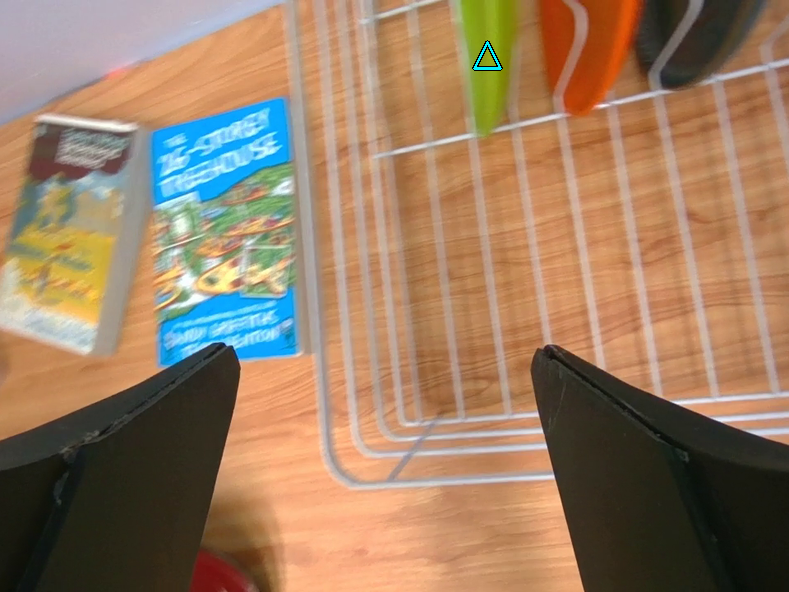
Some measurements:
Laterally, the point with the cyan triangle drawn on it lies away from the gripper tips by 5.4 cm right.
